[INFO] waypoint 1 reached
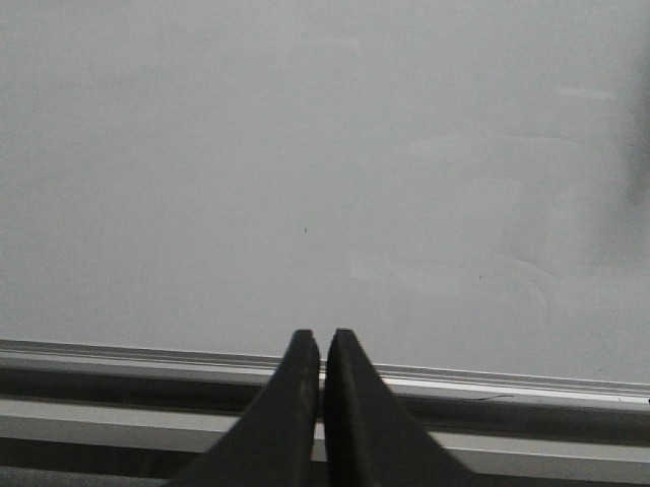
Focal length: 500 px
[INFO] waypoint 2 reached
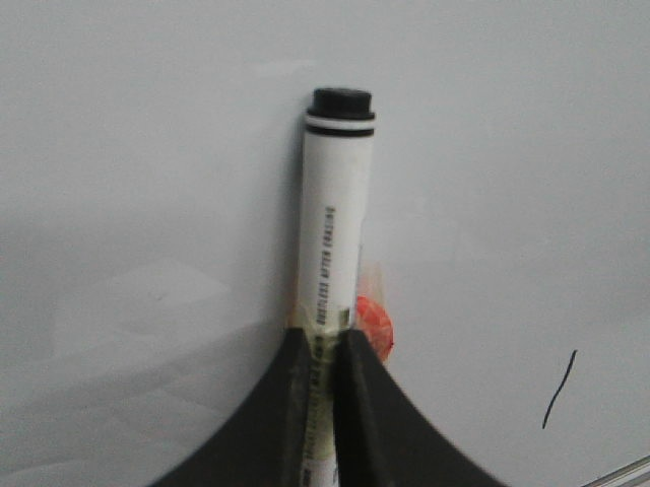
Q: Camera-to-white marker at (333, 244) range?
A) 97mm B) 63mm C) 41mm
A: A
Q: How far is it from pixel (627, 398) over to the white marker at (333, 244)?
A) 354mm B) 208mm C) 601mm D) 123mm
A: B
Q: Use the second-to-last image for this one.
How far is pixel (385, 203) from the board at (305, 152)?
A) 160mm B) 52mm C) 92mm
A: B
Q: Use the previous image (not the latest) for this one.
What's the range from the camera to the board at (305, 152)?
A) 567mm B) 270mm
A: B
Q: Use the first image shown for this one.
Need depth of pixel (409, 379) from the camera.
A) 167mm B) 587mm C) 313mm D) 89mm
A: C
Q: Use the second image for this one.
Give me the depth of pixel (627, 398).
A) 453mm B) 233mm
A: B
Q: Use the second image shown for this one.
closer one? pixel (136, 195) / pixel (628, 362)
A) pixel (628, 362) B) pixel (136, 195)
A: B
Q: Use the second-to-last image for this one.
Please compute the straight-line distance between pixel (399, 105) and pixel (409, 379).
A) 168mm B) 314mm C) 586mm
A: A
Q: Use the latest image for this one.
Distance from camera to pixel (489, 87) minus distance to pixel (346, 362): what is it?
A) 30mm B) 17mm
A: A
